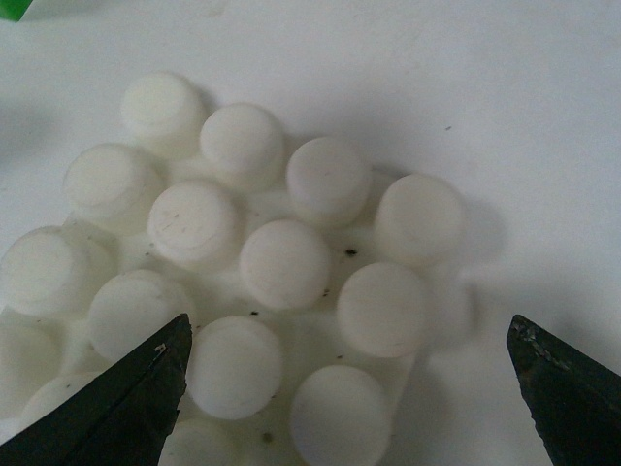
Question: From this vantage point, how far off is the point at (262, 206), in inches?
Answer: 4.9 inches

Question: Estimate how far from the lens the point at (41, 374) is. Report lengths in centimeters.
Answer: 10.8 centimeters

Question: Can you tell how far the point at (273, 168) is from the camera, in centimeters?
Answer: 12.1 centimeters

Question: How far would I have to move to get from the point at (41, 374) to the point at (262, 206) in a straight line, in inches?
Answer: 3.1 inches

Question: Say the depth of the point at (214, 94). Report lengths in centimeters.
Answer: 15.3 centimeters

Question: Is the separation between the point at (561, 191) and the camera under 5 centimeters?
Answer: no

